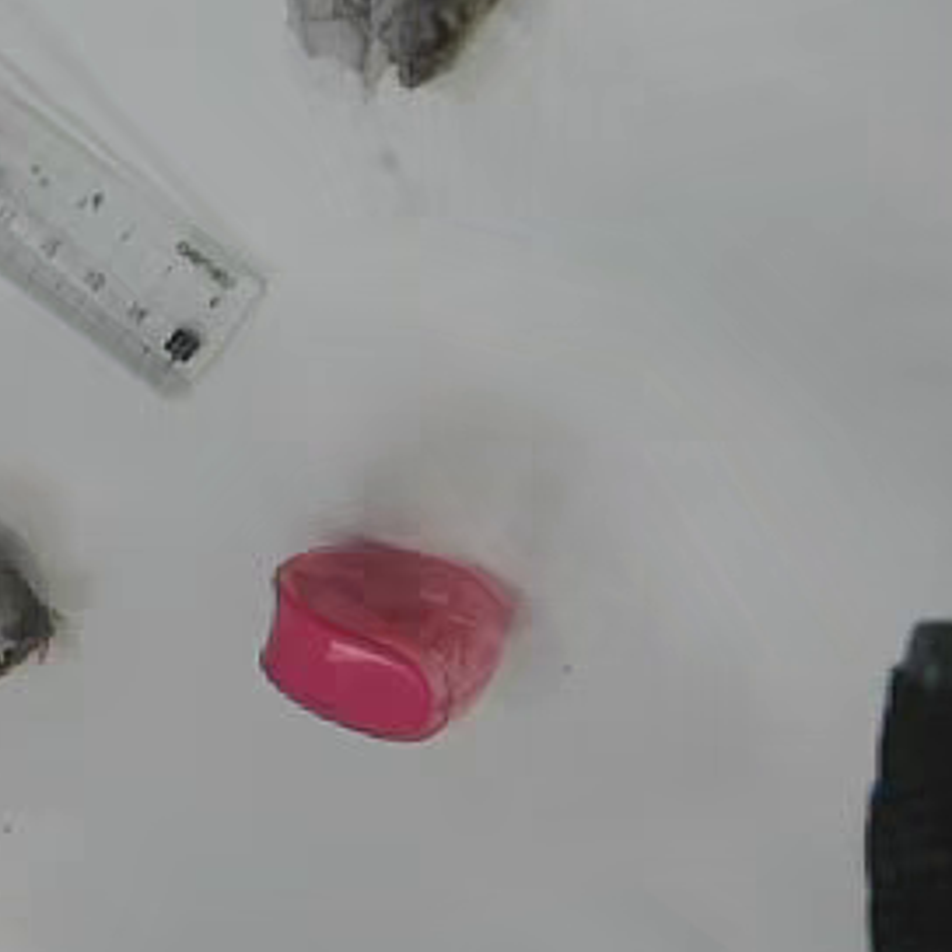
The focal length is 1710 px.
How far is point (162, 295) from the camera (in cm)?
31.5
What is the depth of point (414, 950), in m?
0.331
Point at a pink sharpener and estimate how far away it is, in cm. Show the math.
Location: (386, 645)
Edge pixels: (278, 614), (495, 669)
Apparent size = sqrt((495 - 278)^2 + (669 - 614)^2) = 224 px
Physical size: about 3.9 cm
Distance = focal length * physical size / apparent size = 1710 * 3.9 / 224 = 29.8 cm
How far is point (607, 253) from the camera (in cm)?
29.2
